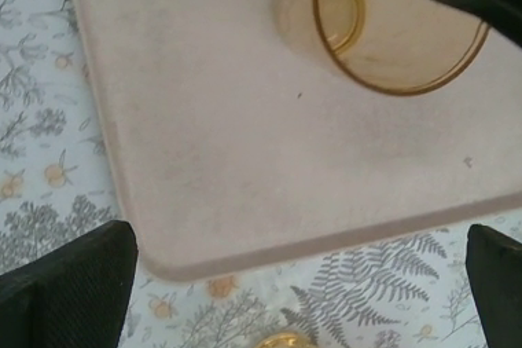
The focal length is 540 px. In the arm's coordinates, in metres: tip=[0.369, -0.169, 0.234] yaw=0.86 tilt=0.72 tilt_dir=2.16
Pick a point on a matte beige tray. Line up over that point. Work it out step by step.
Matte beige tray: pixel (254, 158)
Spot straight below the gripper: (224, 137)
Offset right in the image ≈ 0.020 m
Offset up in the image ≈ -0.016 m
Image right, in the arm's axes = (cos(yaw), sin(yaw)) = (cos(0.86), sin(0.86)) = (0.652, 0.758)
Image up, in the arm's axes = (-sin(yaw), cos(yaw)) = (-0.758, 0.652)
Move = offset right × image right + offset up × image up = 0.020 × (0.652, 0.758) + (-0.016) × (-0.758, 0.652) = (0.025, 0.005) m
Target = tip + move = (0.369, -0.169) + (0.025, 0.005) = (0.394, -0.164) m
Distance to move = √(0.025² + 0.005²) = 0.025 m
Lined up before moving (within 0.02 m)? 0.025 ≥ 0.02, so no
